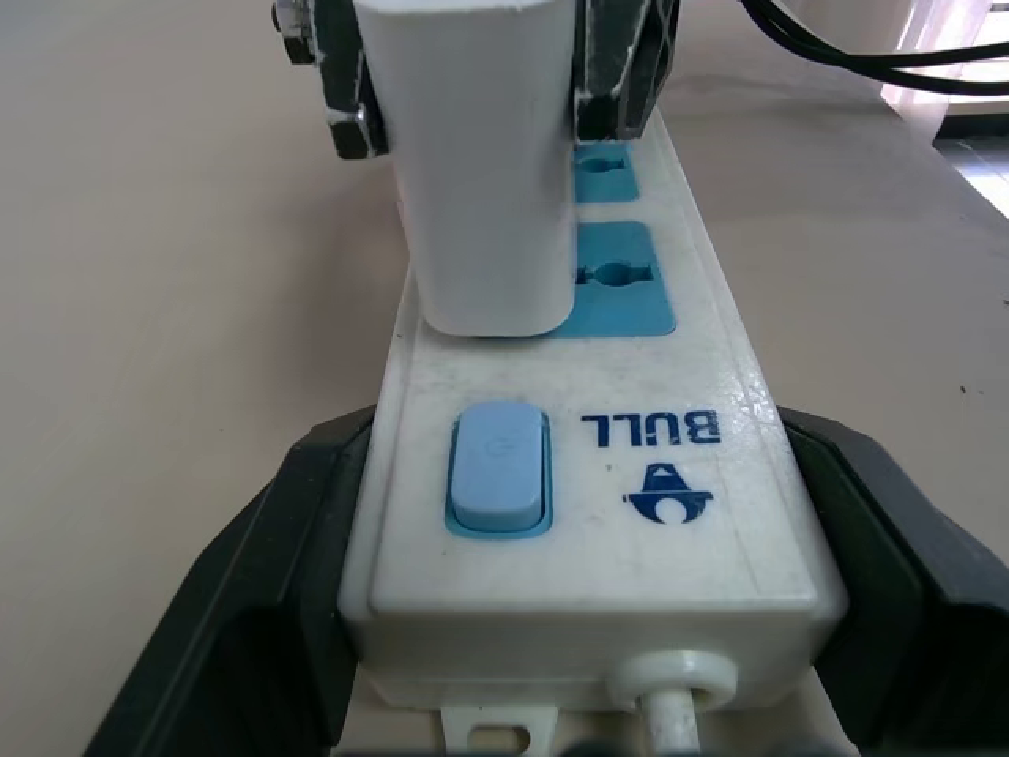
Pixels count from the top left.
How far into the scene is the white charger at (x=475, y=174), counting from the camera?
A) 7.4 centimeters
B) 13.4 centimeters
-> A) 7.4 centimeters
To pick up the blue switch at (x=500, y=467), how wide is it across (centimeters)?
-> 1.2 centimeters
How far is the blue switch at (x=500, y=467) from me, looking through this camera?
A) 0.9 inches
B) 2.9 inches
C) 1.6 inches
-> B) 2.9 inches
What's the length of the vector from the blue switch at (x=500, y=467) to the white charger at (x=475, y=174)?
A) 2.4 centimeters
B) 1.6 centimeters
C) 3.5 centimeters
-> C) 3.5 centimeters
